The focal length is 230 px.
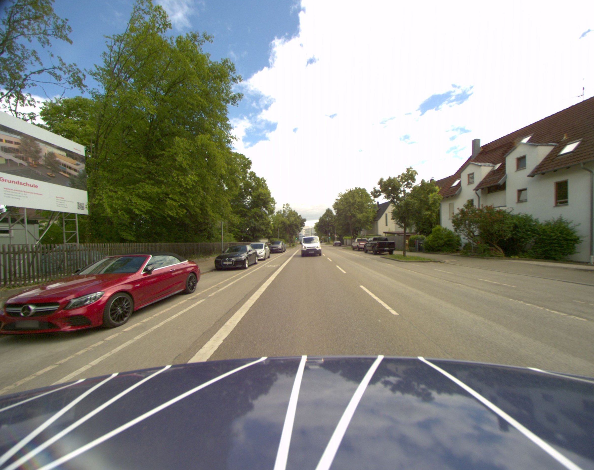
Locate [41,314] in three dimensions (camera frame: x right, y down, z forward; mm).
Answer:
(-4182, 1294, 3815)

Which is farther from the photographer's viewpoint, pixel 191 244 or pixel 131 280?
pixel 191 244

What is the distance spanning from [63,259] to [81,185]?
3969 mm

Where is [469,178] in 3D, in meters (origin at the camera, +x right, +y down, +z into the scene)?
(16.33, -5.28, 21.07)

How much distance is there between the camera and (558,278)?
27.5 feet

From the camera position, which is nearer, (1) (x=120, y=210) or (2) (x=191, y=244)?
(1) (x=120, y=210)

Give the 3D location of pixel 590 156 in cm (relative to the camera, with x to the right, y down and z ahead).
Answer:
(1684, -450, 1255)

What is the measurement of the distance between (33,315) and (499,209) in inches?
984

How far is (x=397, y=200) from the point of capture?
1734 centimetres

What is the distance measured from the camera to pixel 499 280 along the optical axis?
339 inches

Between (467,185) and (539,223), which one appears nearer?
(539,223)

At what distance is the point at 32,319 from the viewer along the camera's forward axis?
12.4 ft

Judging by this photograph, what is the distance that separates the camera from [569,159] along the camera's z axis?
13584 mm

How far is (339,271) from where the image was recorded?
11.6 m

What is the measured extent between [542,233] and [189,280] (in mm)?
19629

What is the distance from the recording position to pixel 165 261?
660 cm

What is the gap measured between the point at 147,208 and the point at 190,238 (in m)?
6.99

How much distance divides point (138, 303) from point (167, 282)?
1.08 metres

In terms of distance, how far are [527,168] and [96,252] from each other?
26.2m

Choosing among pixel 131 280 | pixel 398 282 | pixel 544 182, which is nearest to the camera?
pixel 131 280

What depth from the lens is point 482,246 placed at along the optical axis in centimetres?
1492

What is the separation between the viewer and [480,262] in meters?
13.7

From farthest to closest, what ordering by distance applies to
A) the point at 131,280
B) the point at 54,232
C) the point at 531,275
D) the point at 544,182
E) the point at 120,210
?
the point at 544,182 → the point at 54,232 → the point at 120,210 → the point at 531,275 → the point at 131,280
